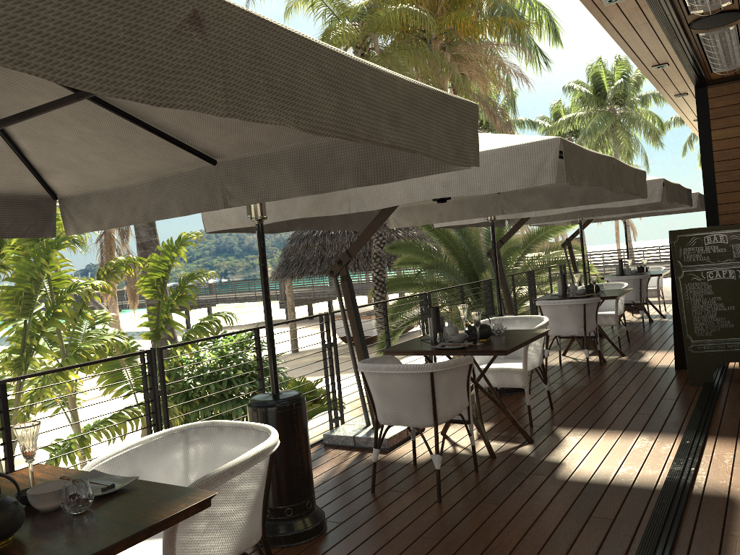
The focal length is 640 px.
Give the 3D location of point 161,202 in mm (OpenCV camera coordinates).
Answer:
(-965, -289, 2965)

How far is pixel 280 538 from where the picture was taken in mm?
3196

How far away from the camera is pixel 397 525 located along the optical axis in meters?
3.34

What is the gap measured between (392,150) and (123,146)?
1.17 metres

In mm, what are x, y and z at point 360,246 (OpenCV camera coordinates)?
(-76, -149, 4974)

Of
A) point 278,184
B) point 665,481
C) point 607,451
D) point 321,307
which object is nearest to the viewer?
point 278,184

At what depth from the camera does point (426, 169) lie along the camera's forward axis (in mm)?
2225

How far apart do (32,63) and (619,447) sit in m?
4.24

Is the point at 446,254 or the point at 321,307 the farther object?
the point at 321,307

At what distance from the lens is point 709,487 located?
11.3ft

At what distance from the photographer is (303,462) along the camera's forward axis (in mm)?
3302

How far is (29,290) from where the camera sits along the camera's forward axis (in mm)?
7641

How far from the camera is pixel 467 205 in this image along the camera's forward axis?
5.78m

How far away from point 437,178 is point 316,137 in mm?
1011

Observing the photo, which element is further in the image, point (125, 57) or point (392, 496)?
point (392, 496)

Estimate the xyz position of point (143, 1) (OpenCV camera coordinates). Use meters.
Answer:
(-0.35, -0.40, 0.98)

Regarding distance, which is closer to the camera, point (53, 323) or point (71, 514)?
point (71, 514)

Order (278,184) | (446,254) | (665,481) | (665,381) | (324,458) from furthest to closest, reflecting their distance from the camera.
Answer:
(446,254) → (665,381) → (324,458) → (665,481) → (278,184)

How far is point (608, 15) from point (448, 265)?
9.03m

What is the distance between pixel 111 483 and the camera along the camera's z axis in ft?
6.71

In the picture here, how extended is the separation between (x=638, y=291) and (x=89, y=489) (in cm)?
896

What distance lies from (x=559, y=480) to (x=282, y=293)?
3575cm

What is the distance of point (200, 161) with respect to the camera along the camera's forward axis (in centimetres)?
278
